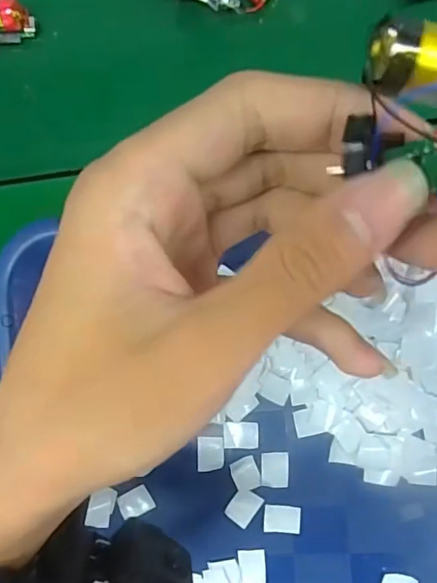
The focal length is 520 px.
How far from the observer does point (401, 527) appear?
26.6 cm

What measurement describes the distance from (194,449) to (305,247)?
197 millimetres

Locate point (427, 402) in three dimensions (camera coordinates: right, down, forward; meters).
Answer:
(0.111, 0.060, 0.270)

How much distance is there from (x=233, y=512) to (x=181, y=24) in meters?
0.286

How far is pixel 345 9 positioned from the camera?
0.316 m

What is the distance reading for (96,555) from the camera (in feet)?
0.569

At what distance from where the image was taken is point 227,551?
277 millimetres

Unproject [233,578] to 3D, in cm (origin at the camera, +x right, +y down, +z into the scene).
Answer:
(0.8, 16.4, 27.3)

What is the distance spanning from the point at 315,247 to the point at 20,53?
0.291 m

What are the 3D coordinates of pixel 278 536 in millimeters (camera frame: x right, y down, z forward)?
(34, 139, 274)

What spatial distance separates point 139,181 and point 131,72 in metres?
0.234

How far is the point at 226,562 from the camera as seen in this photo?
276 millimetres

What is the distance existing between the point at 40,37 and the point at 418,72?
0.919ft

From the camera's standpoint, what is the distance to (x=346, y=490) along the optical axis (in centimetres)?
27.2

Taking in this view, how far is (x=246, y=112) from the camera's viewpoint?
0.136 m

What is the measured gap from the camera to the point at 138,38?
1.108ft

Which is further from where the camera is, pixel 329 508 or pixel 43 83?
pixel 43 83

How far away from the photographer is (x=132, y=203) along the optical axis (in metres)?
0.125

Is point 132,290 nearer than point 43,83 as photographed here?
Yes

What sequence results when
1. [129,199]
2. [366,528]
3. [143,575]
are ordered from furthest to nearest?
[366,528] > [143,575] > [129,199]

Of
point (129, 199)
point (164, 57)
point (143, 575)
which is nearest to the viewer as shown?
point (129, 199)
